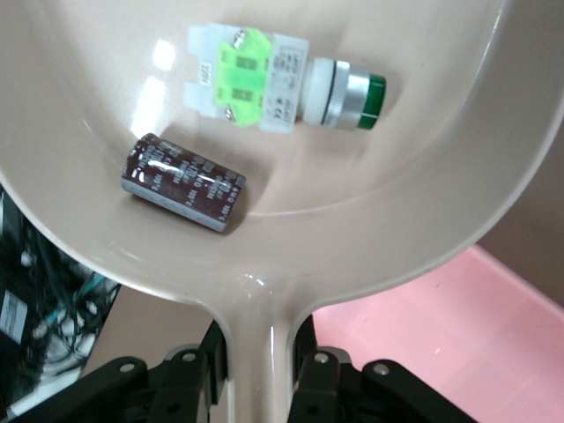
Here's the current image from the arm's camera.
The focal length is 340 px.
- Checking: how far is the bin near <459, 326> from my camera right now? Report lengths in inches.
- 14.1in
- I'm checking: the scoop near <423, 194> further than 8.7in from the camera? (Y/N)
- N
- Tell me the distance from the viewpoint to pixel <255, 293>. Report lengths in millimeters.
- 141mm
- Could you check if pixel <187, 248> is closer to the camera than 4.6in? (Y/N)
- N
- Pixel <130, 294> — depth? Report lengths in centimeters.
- 50.6cm
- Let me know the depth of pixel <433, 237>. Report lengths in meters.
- 0.136m
